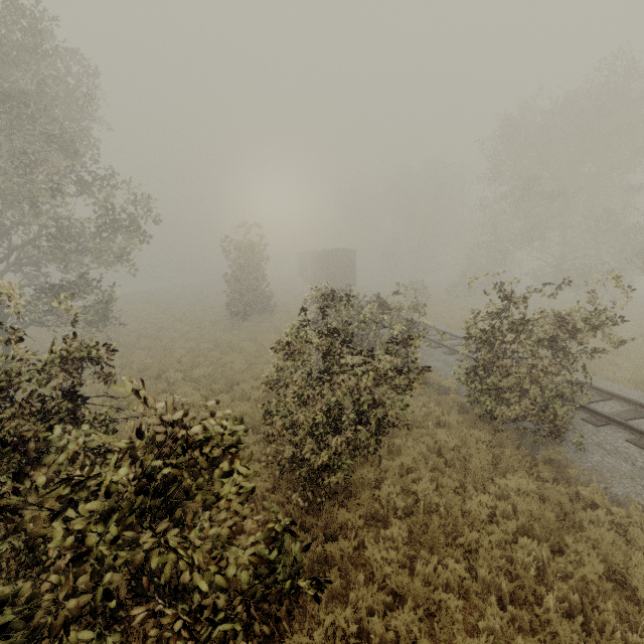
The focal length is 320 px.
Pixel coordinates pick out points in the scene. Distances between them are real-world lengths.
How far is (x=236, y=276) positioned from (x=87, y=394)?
14.5 m

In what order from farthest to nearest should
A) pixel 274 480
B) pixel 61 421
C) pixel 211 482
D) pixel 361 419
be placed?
pixel 274 480 → pixel 361 419 → pixel 61 421 → pixel 211 482

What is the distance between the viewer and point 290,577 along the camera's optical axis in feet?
11.7

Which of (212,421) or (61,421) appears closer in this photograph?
(212,421)

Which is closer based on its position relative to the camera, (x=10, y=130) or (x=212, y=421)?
(x=212, y=421)

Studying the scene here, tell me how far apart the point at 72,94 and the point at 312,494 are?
59.2ft

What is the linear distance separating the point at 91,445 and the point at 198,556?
1.72 metres

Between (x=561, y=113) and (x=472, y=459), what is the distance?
2827 cm

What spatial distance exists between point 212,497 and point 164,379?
10.9 m

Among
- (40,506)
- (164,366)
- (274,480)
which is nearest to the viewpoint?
(40,506)

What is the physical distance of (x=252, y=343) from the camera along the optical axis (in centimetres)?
1817

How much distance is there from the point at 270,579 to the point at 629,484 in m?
7.27

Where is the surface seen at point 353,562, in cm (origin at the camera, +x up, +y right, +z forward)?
(-414, 54, 553)

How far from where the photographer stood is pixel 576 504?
19.5 feet

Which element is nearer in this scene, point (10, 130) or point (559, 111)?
point (10, 130)

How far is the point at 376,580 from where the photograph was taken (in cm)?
517

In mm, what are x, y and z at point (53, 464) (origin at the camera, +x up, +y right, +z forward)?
(-1525, -2873, 3449)

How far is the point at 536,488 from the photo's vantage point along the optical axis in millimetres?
6898

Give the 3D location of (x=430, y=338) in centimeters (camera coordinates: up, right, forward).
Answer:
(-83, 540, 1608)

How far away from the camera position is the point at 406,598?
469 centimetres

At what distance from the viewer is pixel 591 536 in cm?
537

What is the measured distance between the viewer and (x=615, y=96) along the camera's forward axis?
2216cm
